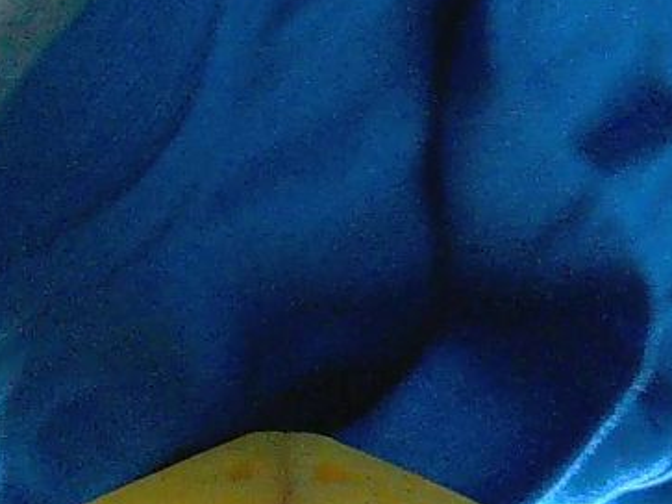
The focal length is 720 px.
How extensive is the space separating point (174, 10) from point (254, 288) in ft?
0.172

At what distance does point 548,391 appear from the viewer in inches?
6.16

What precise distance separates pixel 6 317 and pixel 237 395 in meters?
0.048

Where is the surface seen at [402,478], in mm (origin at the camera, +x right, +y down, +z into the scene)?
(7, 24, 79)

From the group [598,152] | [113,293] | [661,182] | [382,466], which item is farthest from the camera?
[661,182]

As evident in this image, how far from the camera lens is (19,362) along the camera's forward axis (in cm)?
10.4

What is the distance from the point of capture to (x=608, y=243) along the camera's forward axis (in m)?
0.164

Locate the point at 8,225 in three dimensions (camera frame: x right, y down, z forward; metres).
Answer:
(-0.043, -0.004, 0.091)

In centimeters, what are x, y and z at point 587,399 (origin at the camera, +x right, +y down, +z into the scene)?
(5.2, 3.0, 15.7)

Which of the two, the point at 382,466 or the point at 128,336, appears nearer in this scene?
the point at 382,466

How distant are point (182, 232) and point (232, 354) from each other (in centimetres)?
2.9

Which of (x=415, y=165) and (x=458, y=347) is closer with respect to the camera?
(x=415, y=165)

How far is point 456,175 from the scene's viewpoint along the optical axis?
137 mm

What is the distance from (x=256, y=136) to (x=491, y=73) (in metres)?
0.044

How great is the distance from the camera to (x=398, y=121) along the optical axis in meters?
0.125

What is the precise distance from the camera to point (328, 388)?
146mm

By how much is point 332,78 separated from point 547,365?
3.27 inches

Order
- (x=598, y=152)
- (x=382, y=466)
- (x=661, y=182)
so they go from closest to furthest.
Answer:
1. (x=382, y=466)
2. (x=598, y=152)
3. (x=661, y=182)

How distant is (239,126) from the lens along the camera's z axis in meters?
0.106

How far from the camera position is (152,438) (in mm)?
124

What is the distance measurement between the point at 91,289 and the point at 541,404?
0.317ft

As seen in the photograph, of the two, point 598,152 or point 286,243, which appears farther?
point 598,152

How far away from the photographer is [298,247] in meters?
0.127
